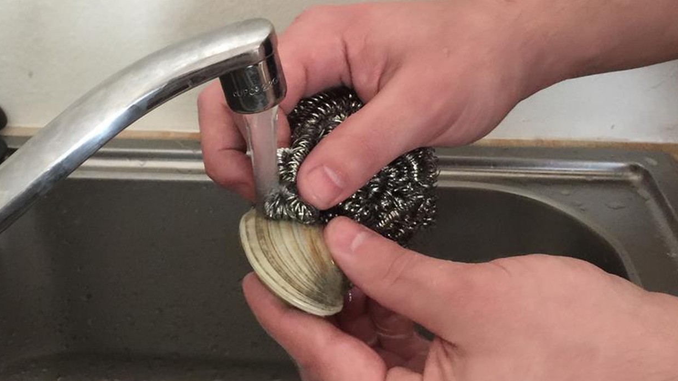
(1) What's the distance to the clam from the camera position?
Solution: Its depth is about 17.8 inches.
